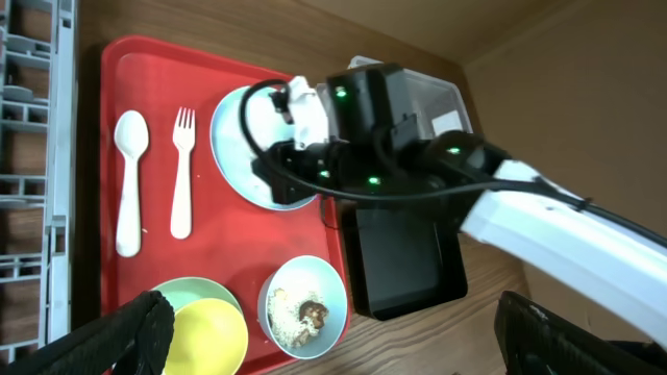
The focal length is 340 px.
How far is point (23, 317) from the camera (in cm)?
28.8
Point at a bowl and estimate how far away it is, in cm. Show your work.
Pixel: (306, 270)
Edge pixels: (272, 274), (338, 340)
Span in the image = √((338 − 272)² + (340 − 274)²) = 93 px
Physical span ≈ 11.9 cm
Distance from the camera = focal length × physical span / span in the image = 340 × 11.9 / 93 = 43.5 cm
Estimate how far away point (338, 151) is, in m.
0.337
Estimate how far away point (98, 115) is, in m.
0.366
